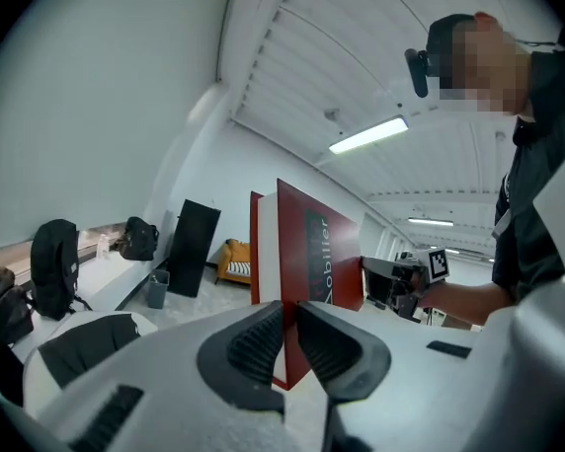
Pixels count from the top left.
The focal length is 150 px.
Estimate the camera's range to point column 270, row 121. 248.4 cm.
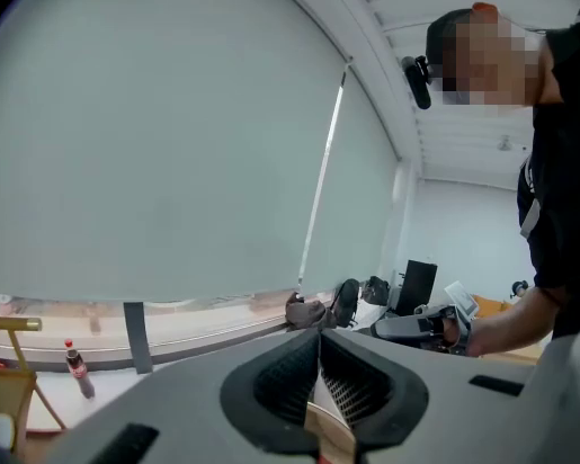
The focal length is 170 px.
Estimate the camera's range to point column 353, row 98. 119.3 cm.
